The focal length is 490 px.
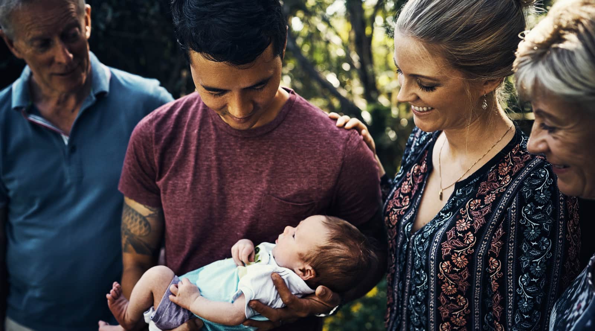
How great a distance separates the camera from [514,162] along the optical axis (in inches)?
75.0

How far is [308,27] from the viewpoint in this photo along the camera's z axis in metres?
5.09

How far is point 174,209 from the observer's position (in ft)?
7.43

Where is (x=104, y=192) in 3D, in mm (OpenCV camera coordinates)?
(-1045, 147, 2652)

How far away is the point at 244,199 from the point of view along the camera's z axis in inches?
87.5

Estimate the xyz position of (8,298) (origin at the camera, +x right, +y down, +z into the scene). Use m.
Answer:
(-1.70, 0.78, 2.87)

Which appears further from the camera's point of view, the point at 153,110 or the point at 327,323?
the point at 327,323

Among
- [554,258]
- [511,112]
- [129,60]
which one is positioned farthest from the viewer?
[129,60]

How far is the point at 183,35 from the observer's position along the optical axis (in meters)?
1.96

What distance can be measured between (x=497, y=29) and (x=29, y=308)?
2.79 m

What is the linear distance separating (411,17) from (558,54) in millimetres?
654

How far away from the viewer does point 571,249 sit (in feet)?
5.88

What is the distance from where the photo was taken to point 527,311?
181 cm

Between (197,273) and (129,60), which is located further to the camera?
(129,60)

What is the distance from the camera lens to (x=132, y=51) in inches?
154

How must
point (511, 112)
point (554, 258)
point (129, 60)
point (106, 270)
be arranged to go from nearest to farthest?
point (554, 258), point (511, 112), point (106, 270), point (129, 60)

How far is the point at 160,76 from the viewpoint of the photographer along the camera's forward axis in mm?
3928

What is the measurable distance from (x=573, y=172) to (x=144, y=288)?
1767mm

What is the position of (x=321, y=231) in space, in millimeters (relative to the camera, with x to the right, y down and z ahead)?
(104, 288, 2150)

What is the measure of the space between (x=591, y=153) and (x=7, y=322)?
310 cm

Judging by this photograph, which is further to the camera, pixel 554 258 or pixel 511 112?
pixel 511 112

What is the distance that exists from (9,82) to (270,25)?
2803 mm

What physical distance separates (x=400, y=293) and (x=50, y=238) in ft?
6.15
